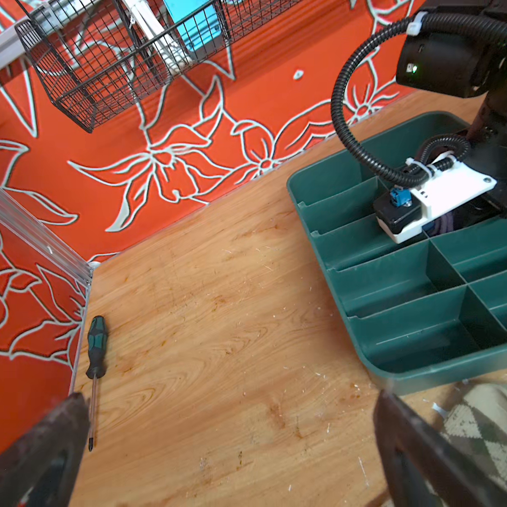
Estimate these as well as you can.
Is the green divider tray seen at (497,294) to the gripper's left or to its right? Right.
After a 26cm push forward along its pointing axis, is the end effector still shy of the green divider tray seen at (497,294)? No.
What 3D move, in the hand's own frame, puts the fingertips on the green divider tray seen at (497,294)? Right: 27.4cm, down: 8.2cm, forward: 16.8cm.
